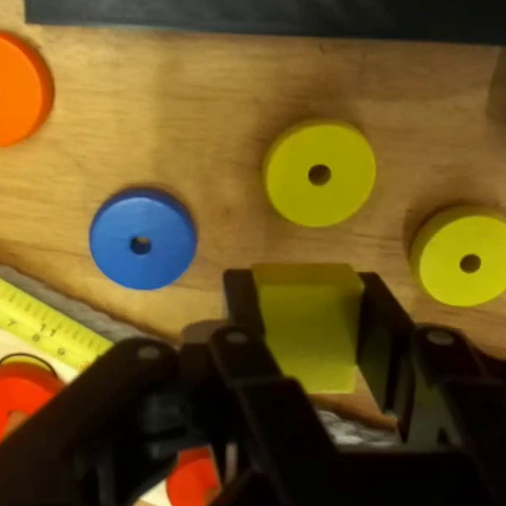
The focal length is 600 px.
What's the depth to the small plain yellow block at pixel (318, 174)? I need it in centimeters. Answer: 20.6
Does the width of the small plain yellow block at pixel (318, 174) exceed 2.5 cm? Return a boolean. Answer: true
